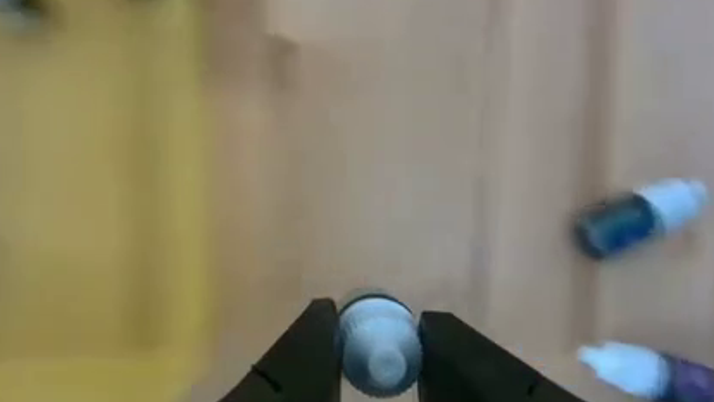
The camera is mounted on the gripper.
(1) The spot at pixel (644, 4) is how far from the camera?
Solution: The depth is 223mm.
(2) Length of the straight line joining the spot at pixel (552, 197) and the spot at pixel (423, 12)?
Solution: About 85mm apart.
(3) distance from camera to the spot at pixel (552, 197)?
Solution: Roughly 214mm.
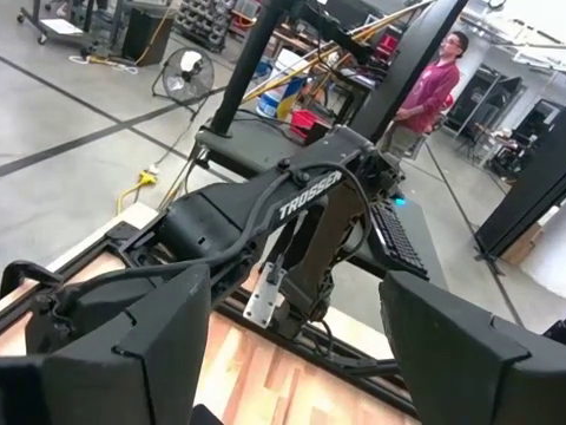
(4) The spot at pixel (122, 67) is how far from the camera?
Solution: The depth is 3941mm.
(5) Length of the straight line joining the spot at pixel (122, 67) and the spot at pixel (11, 152)?
Solution: About 2162mm apart.
(6) distance from camera to the spot at pixel (537, 281)?
Solution: Roughly 3878mm.
